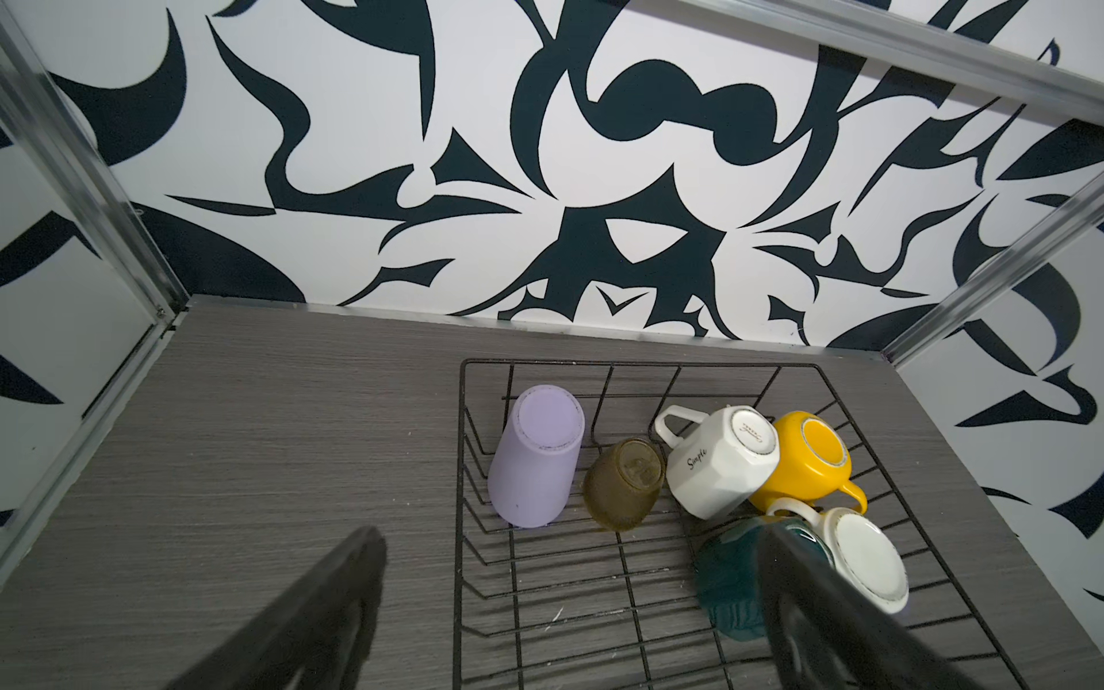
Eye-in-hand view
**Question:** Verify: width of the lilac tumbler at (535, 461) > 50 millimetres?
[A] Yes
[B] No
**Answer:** A

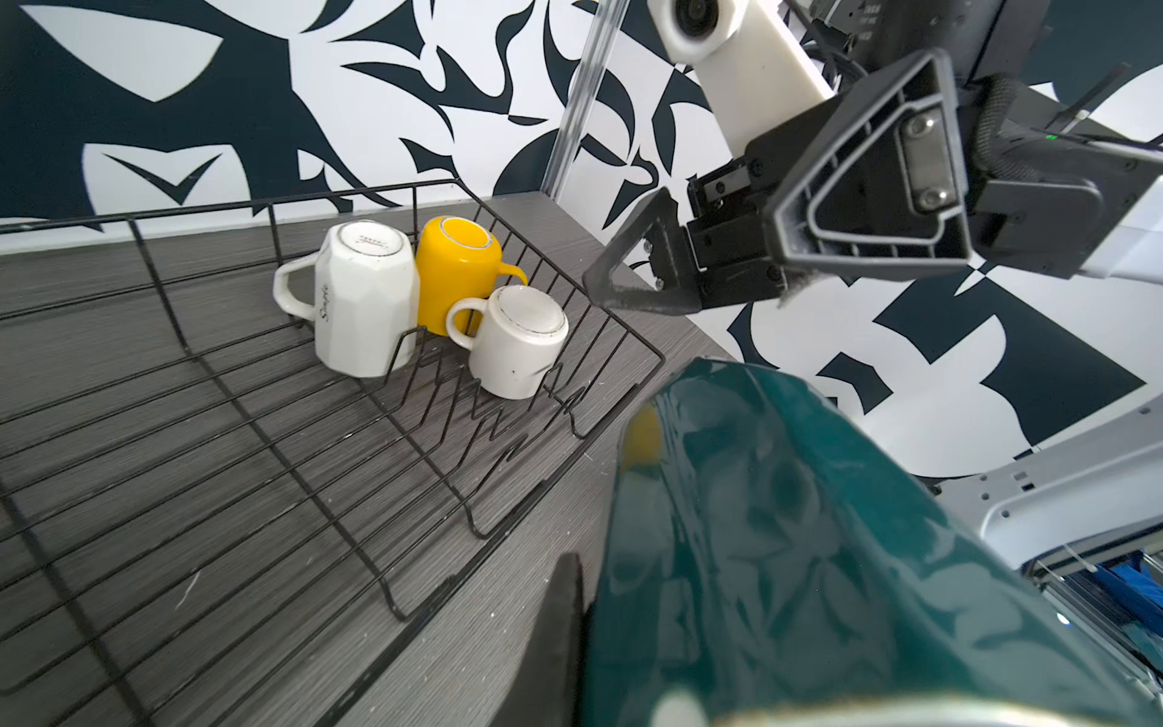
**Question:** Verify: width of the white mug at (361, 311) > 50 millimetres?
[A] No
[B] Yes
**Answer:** B

